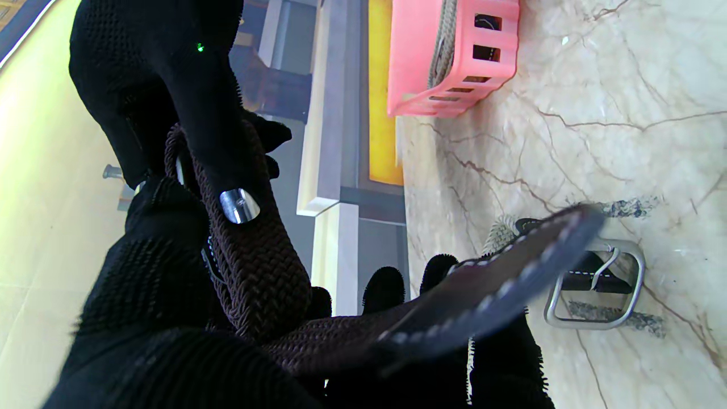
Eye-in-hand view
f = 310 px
Question: Using depth, how far is the spot at pixel (696, 155) from the spot at pixel (620, 26) in inches? A rough figure will do.
Answer: about 3 inches

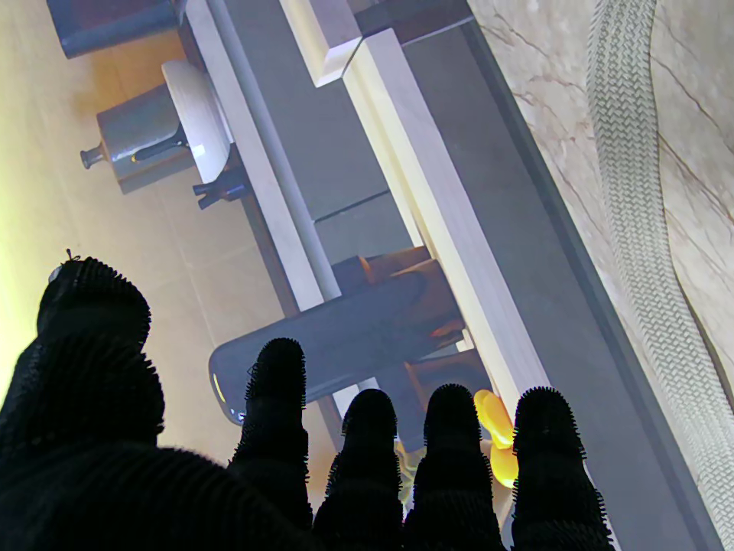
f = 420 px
Question: Using depth, how far is the spot at pixel (334, 114) from the spot at pixel (186, 73) in inches? A rough figure will do.
Answer: about 7 inches

